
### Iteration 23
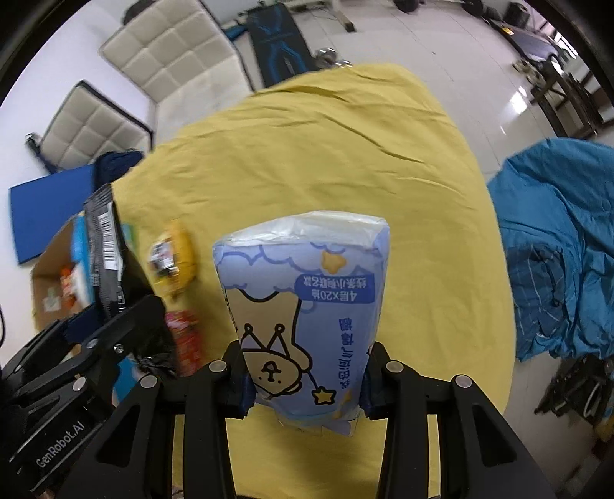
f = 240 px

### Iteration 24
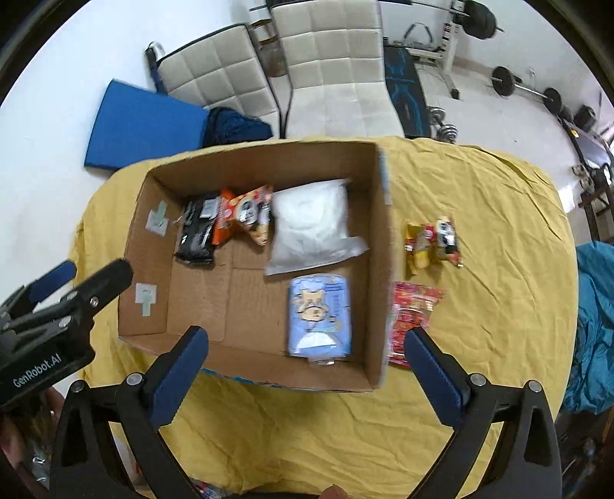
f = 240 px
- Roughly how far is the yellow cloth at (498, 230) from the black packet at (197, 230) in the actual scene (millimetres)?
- ~467 mm
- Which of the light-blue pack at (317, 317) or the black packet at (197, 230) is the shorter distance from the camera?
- The light-blue pack
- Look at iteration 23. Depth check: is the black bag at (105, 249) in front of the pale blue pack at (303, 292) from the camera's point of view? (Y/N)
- N
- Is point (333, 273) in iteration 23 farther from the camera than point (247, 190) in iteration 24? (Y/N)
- N
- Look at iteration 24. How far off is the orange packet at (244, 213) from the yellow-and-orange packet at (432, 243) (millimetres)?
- ~243 mm
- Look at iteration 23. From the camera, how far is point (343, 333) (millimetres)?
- ~68 mm
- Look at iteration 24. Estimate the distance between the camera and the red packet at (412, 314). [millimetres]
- ~262 mm
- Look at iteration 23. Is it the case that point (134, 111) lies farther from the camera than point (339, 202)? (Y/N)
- Y
